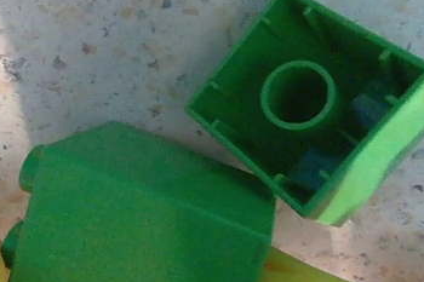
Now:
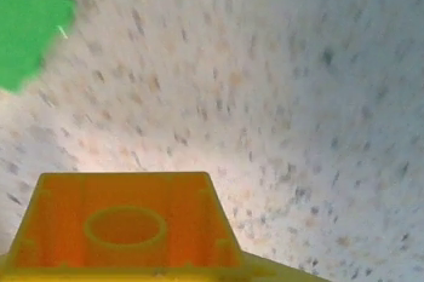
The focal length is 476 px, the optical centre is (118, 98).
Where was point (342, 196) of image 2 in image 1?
out of view
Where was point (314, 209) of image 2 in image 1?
out of view
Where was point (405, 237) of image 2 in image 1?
out of view
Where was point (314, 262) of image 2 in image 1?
out of view
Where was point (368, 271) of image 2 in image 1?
out of view
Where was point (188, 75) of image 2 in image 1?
out of view
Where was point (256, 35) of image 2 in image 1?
out of view
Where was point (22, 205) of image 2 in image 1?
out of view
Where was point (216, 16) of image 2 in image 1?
out of view
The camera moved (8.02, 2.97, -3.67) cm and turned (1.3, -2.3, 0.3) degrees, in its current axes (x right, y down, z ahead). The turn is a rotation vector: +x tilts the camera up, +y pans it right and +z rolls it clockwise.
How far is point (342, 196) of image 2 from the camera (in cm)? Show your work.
Match in image 1: out of view, so can't triangulate
Estimated depth: about 14.5 cm
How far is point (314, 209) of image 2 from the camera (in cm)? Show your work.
Match in image 1: out of view, so can't triangulate
Estimated depth: about 14.6 cm
